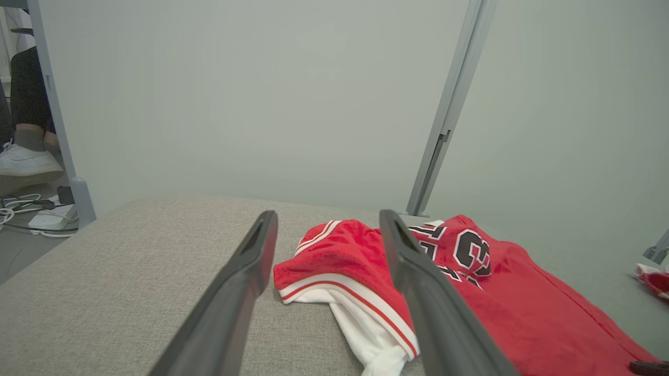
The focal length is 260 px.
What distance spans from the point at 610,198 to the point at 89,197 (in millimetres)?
1626

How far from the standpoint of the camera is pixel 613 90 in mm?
666

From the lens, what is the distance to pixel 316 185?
29.20 inches

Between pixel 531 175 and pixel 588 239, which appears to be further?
pixel 531 175

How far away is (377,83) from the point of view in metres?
0.639

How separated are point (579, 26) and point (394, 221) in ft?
2.940

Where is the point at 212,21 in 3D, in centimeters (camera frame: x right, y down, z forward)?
(-27.1, -39.9, 55.4)

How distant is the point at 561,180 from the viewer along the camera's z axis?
781 millimetres

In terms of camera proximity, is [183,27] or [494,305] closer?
[494,305]

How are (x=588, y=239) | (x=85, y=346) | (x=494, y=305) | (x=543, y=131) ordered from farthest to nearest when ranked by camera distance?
(x=543, y=131), (x=588, y=239), (x=494, y=305), (x=85, y=346)

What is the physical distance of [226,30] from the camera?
56.4 cm

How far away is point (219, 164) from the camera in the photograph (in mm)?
694

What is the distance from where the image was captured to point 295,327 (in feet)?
0.752

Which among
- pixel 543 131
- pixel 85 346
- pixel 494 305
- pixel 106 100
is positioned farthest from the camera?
pixel 543 131

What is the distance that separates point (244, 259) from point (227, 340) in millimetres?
24

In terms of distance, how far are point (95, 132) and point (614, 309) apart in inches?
42.19

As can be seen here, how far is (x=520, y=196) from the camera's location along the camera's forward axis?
31.60 inches

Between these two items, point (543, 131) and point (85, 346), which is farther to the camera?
point (543, 131)

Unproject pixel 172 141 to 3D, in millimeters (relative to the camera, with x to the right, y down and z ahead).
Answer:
(-421, -154, 659)

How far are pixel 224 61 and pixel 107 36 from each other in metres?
0.261

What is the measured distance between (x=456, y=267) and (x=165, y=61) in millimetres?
721

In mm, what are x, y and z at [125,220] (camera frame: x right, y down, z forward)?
(-295, 29, 354)

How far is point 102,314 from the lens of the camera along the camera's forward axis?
0.706 ft
